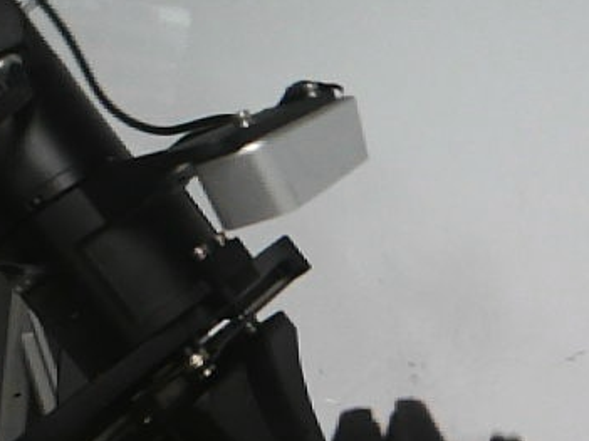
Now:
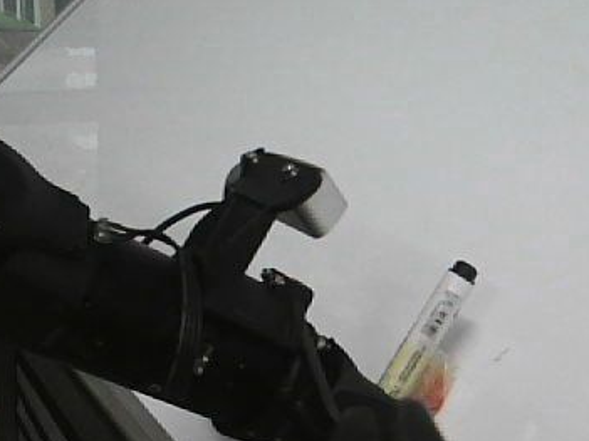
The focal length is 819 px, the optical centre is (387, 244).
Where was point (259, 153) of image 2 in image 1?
moved
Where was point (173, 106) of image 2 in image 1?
[279, 16]
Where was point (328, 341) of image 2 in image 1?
moved
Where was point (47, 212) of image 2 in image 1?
moved
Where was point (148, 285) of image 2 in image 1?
moved
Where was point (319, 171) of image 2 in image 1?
moved
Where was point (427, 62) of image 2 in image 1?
[554, 26]
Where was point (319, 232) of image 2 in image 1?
moved
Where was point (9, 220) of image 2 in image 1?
moved
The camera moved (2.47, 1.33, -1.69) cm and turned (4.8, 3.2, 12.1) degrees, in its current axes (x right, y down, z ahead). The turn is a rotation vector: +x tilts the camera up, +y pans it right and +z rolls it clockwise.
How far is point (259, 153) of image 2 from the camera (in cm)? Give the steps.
In image 1: it moved, so can't triangulate
Estimated depth ≈ 36.6 cm
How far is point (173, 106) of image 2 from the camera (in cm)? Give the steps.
In image 1: (279, 16)
Lens distortion: small
Without the rotation = (279, 16) rotated by (-4.8, -3.2, -12.1) degrees = (197, 118)
Parallax in x = 197 − 173 = 24 px
Pixels from centre = 197 − 387 = -190 px
Depth = (focal length × move right − pixels from centre × move ahead) ÷ parallax = (819 × 2.47 − (-190) × (-1.69)) ÷ 24 = (2022.93 − 321.1) ÷ 24 = 1701.83 ÷ 24 = 70.9 cm
